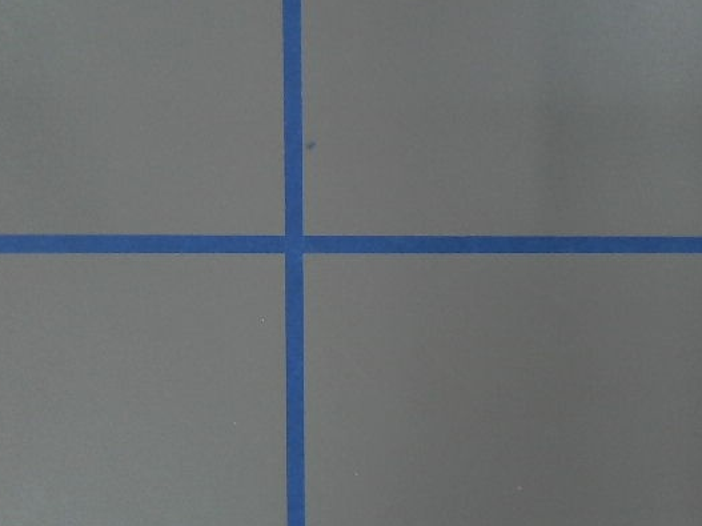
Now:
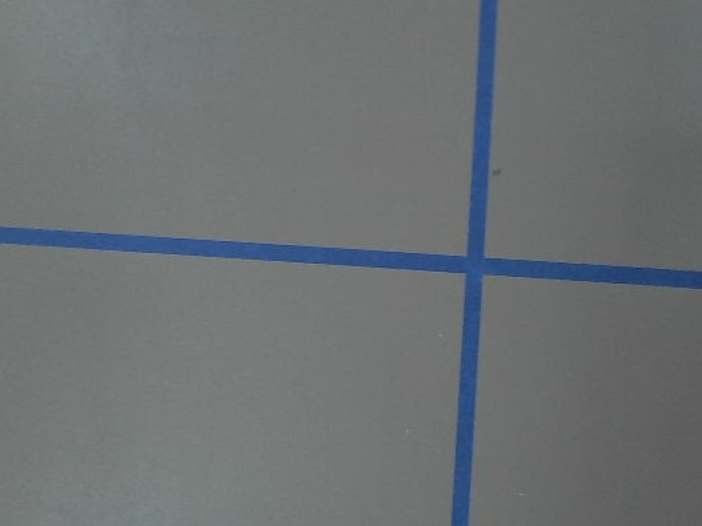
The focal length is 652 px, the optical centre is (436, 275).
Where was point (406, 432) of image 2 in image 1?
[234, 420]
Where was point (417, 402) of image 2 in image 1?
[243, 389]
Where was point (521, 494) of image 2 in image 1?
[357, 471]
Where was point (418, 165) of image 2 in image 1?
[227, 144]
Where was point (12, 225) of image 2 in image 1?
out of view
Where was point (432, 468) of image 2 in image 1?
[263, 454]
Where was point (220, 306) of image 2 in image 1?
[17, 306]
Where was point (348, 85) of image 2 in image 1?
[143, 61]
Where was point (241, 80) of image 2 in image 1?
[21, 58]
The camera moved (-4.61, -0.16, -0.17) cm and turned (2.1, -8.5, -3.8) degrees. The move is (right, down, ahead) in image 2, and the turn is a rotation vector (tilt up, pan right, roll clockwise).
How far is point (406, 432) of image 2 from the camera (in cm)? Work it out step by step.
Same point in image 1: (234, 420)
Lens distortion: small
Without the rotation = (234, 420) rotated by (-2.1, 8.5, 3.8) degrees = (325, 430)
Disparity in x = 325 − 406 = -81 px
Pixels from centre = 325 − 436 = -111 px
Depth = (focal length × move right − pixels from centre × move ahead) / disparity = (652 × (-4.61) − (-111) × (-0.17)) / (-81) = (-3005.72 − 18.87) / (-81) = -3024.59 / (-81) = 37.3 cm
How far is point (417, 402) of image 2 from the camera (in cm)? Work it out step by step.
Same point in image 1: (243, 389)
Lens distortion: small
Without the rotation = (243, 389) rotated by (-2.1, 8.5, 3.8) degrees = (336, 400)
Disparity in x = 336 − 417 = -81 px
Pixels from centre = 336 − 436 = -100 px
Depth = (focal length × move right − pixels from centre × move ahead) / disparity = (652 × (-4.61) − (-100) × (-0.17)) / (-81) = (-3005.72 − 17) / (-81) = -3022.72 / (-81) = 37.3 cm
